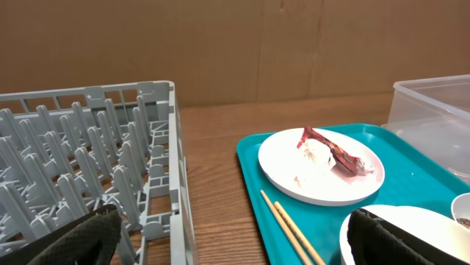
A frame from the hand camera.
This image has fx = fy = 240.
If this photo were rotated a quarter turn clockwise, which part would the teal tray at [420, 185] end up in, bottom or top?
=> bottom
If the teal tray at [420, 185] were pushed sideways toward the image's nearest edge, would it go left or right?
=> right
